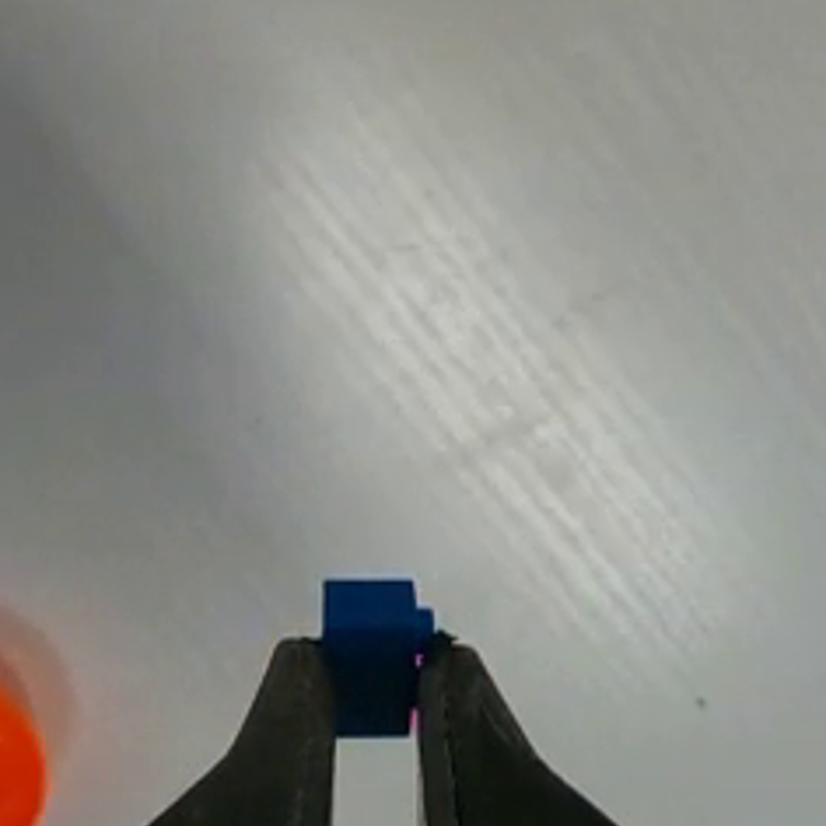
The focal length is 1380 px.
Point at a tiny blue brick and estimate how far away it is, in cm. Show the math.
Location: (376, 628)
Opposite edges: (378, 582), (378, 736)
Size in pixels = 736 − 582 = 154 px
Physical size ≈ 1.6 cm
Distance from the camera = focal length × physical size ÷ size in pixels = 1380 × 1.6 ÷ 154 = 14.3 cm
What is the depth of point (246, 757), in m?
0.108
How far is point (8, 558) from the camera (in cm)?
28.4
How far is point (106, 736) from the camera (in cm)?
29.5
